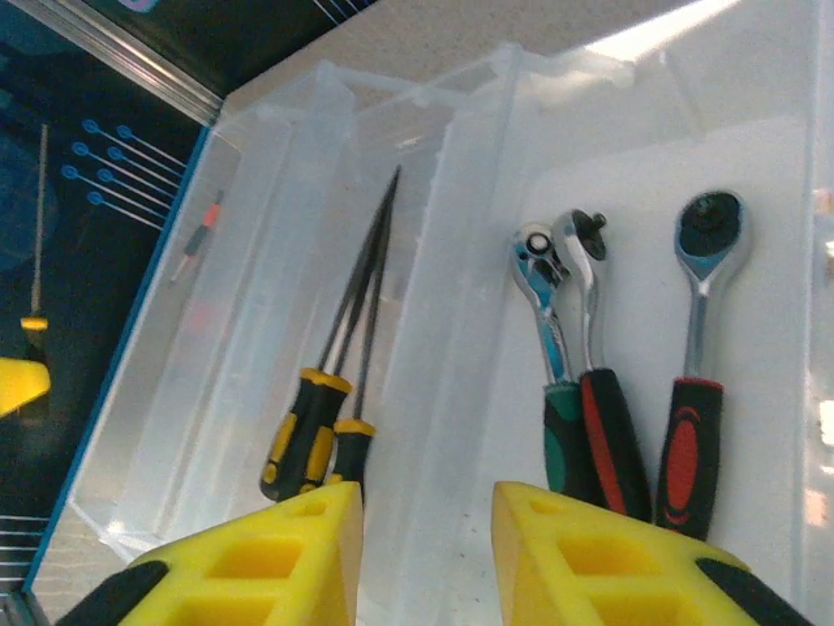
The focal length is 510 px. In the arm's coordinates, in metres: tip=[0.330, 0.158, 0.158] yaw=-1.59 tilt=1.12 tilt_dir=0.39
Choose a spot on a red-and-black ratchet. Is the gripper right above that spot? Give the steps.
Red-and-black ratchet: pixel (713, 224)
Going straight down, the gripper lands at: (669, 555)
Gap right in the image ~ 0.052 m
Gap up in the image ~ 0.121 m
Image right, in the arm's axes = (cos(yaw), sin(yaw)) = (cos(-1.59), sin(-1.59)) = (-0.019, -1.000)
Image up, in the arm's axes = (-sin(yaw), cos(yaw)) = (1.000, -0.019)
Move = gap right * image right + gap up * image up = 0.052 * (-0.019, -1.000) + 0.121 * (1.000, -0.019) = (0.120, -0.054) m
New position = tip + move = (0.330, 0.158) + (0.120, -0.054) = (0.450, 0.104) m
Distance to move = sqrt(0.120**2 + (-0.054)**2) = 0.132 m
Lined up (within 0.02 m)? 0.132 >= 0.02, so no
